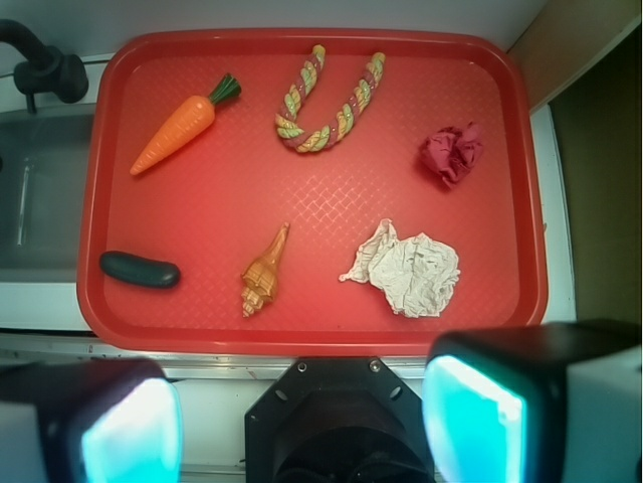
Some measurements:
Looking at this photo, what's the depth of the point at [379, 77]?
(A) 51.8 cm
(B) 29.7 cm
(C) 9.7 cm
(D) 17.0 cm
B
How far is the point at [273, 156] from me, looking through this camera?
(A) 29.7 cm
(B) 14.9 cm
A
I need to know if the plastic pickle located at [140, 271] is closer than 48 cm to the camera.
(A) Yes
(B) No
A
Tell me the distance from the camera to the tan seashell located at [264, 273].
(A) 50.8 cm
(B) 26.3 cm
B
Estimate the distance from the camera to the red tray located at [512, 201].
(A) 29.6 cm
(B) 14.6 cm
A
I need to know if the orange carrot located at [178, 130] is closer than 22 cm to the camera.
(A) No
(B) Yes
A
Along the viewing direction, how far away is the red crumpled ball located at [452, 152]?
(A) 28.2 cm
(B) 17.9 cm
A
